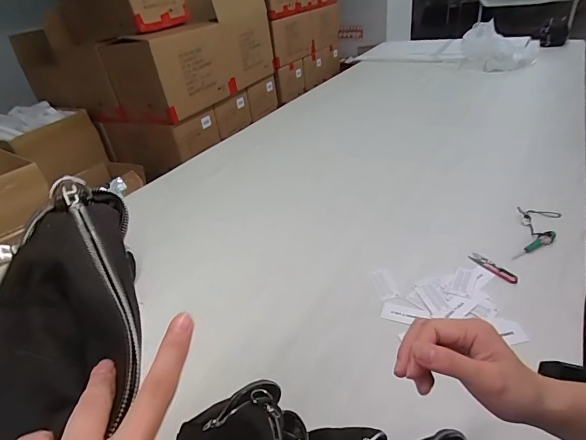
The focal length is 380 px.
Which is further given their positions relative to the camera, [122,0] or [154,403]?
[122,0]

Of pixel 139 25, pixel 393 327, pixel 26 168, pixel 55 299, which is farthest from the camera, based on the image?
pixel 139 25

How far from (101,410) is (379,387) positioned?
512 millimetres

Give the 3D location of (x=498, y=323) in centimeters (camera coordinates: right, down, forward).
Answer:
(36.8, 18.4, 67.4)

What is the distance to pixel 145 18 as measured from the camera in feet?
6.939

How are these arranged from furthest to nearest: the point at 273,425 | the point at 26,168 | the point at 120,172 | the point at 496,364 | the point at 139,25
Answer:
the point at 120,172
the point at 139,25
the point at 26,168
the point at 273,425
the point at 496,364

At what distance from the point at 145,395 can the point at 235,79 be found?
2833 millimetres

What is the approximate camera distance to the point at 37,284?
25.6cm

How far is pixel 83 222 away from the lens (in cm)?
26.8

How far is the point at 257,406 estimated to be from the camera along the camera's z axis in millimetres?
452

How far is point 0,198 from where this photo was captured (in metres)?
1.467

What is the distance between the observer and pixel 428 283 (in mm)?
773

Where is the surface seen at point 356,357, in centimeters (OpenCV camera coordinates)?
(11.0, 23.8, 65.3)

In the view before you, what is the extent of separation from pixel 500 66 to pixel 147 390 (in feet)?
9.117

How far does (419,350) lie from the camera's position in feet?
0.958

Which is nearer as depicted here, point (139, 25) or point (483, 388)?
point (483, 388)

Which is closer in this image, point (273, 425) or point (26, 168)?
point (273, 425)

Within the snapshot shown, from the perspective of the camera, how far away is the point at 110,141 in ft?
7.934

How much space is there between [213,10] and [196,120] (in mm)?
718

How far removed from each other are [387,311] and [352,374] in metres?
0.153

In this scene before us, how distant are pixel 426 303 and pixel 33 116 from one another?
258.8cm

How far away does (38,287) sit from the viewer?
0.256m

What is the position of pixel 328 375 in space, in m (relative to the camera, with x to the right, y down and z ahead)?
(0.060, 0.259, 0.629)
